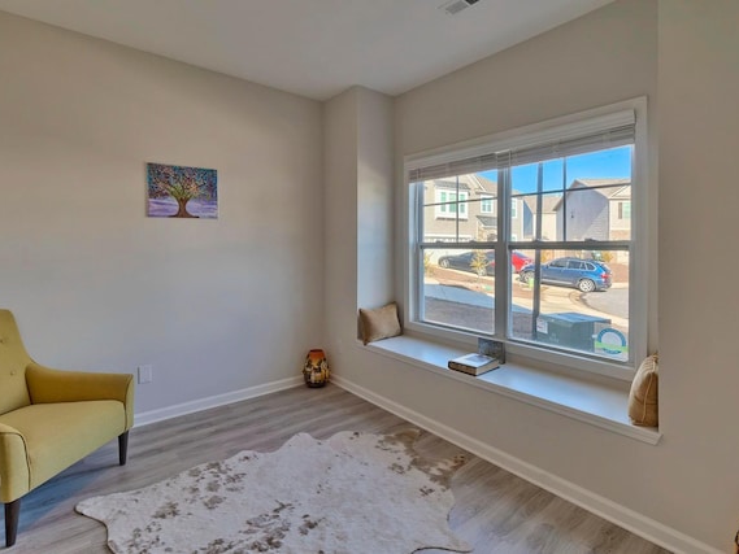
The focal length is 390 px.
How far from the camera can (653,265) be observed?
2.11 metres

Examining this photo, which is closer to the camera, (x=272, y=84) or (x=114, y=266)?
(x=114, y=266)

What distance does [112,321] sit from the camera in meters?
2.79

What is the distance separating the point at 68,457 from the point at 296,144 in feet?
9.30

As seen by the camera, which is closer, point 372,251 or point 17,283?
point 17,283

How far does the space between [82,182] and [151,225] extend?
483 millimetres

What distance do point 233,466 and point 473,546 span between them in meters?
1.42

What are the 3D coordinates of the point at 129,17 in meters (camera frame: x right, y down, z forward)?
(-1.47, -1.59, 2.42)

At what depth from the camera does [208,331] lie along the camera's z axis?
322 cm

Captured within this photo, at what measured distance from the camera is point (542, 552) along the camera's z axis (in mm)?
1710

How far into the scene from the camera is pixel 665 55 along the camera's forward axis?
1.69m

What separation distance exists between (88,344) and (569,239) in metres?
3.31

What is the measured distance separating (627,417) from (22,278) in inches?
139

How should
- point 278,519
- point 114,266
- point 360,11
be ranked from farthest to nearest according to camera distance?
point 114,266 > point 360,11 > point 278,519

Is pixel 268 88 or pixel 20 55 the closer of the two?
pixel 20 55

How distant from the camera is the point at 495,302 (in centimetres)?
297

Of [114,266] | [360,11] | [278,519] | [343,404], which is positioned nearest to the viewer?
[278,519]

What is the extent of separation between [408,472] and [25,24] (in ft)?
11.8

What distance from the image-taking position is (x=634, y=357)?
7.27 feet

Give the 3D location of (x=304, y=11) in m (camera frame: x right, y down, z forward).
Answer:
(-0.38, -1.58, 2.33)

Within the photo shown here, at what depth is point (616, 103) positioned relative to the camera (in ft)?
7.28

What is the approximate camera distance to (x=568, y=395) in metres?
2.20

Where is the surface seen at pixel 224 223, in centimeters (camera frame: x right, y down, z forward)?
(-120, -44, 325)
